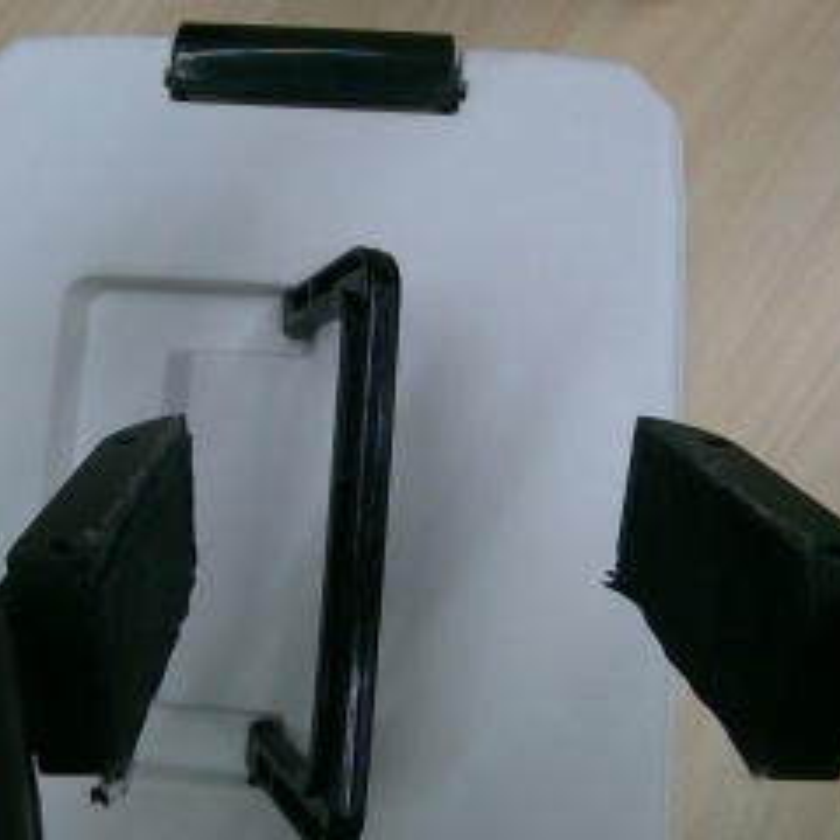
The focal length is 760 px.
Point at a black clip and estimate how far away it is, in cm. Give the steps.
Position in the image: (316, 68)
Edges: (170, 61), (460, 74)
Size in pixels = √((460 − 170)² + (74 − 61)²) = 290 px
Actual size ≈ 6.8 cm
Depth = focal length × actual size / size in pixels = 760 × 6.8 / 290 = 17.8 cm
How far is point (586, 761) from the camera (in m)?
0.163
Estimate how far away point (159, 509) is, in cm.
9.0
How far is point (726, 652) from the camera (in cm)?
7.9
